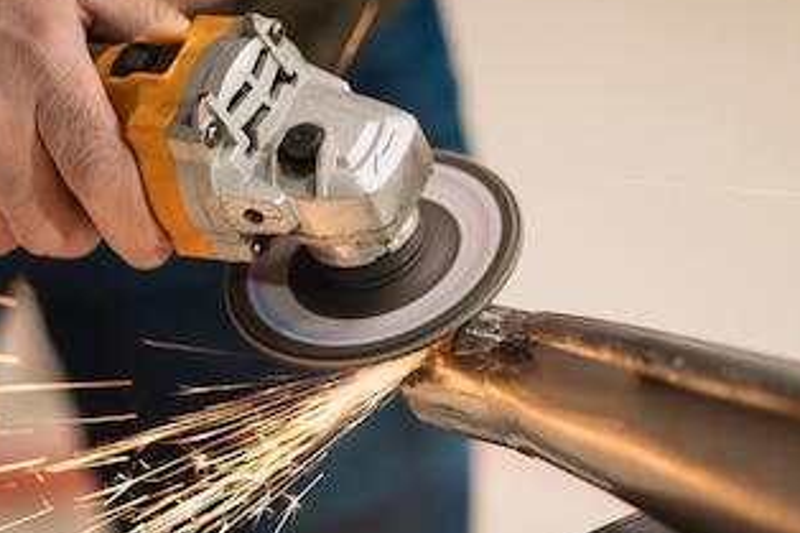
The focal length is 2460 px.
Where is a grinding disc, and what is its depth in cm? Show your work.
Pixel: (385, 286)
Edge pixels: (245, 337), (518, 220)
Size in the image = sqrt((518 - 245)**2 + (337 - 220)**2) = 297 px
Real size ~ 12.3 cm
Depth = focal length * real size / size in the image = 2460 * 12.3 / 297 = 101.9 cm
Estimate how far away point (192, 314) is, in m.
1.21
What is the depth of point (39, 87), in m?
1.00
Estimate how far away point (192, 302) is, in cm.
120.7
